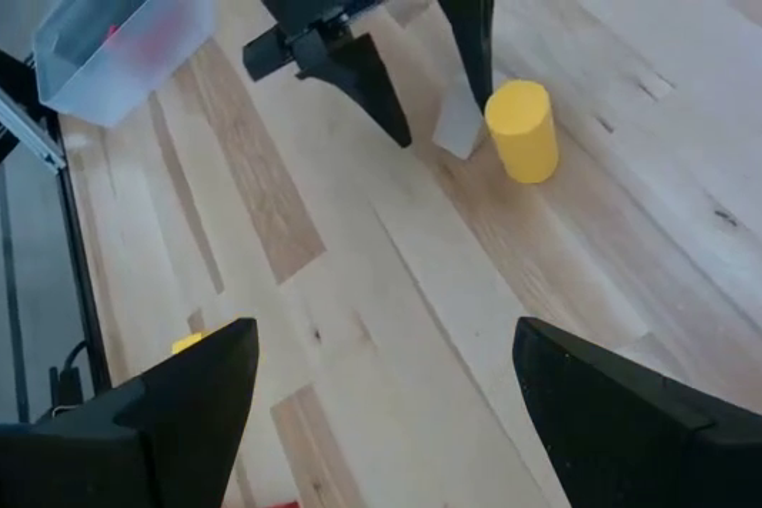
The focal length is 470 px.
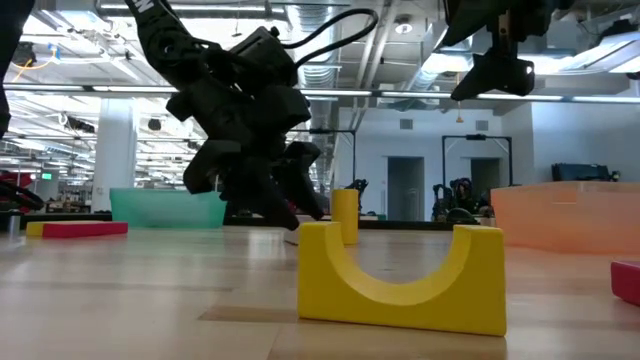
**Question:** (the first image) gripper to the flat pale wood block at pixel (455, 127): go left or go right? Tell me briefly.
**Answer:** right

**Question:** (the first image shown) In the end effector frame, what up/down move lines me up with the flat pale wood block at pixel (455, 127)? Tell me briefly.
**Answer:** 30 mm up.

